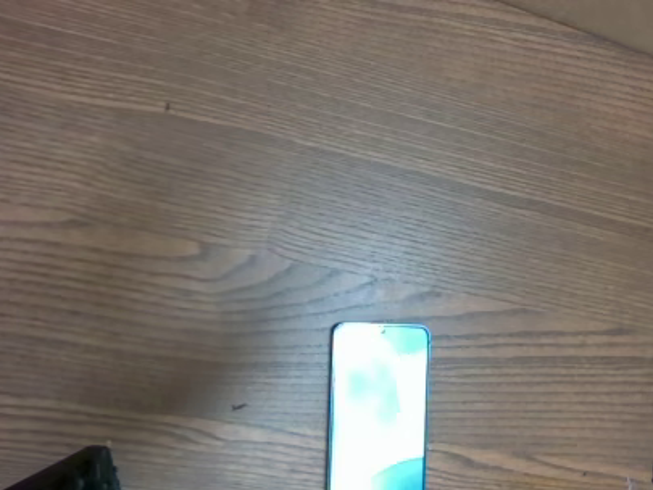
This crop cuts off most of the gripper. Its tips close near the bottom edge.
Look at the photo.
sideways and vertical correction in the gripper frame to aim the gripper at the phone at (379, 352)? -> 6 millimetres to the right, 142 millimetres down.
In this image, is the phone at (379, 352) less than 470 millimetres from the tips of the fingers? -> Yep.
